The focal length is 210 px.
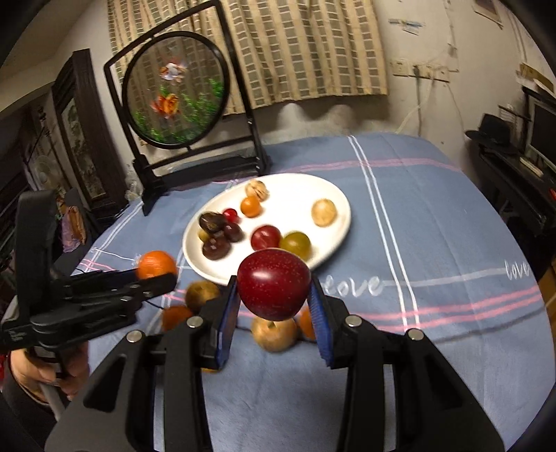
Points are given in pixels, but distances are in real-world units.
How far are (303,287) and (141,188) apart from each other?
1616 mm

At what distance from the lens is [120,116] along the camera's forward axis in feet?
1.314

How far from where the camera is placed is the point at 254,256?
0.364 ft

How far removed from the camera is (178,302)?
10.19 inches

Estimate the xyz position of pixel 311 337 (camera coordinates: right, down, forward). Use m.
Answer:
(0.034, 0.103, 0.178)

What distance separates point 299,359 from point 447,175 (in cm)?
41.7

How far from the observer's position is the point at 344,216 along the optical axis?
0.276 meters

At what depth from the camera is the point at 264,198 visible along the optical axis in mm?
396

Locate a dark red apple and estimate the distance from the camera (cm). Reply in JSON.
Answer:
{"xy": [274, 283], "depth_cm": 9.9}

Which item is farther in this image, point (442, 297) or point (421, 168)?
point (421, 168)

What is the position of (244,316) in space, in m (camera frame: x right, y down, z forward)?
(-0.035, 0.102, 0.229)

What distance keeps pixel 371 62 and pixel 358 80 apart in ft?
0.362

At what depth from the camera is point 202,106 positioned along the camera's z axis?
401 millimetres

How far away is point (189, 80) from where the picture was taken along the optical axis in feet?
1.176

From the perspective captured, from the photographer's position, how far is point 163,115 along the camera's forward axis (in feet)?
1.356

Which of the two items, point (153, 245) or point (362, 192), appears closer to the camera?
point (362, 192)

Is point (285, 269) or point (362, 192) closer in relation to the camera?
point (285, 269)

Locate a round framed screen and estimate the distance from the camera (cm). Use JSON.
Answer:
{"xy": [176, 90], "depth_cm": 37.2}

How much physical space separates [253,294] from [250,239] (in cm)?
17.7
